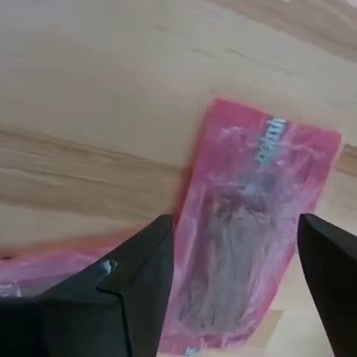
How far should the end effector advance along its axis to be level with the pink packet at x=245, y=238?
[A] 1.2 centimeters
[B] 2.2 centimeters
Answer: [B] 2.2 centimeters
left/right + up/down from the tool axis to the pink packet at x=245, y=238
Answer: 0.3 centimeters right and 1.7 centimeters down
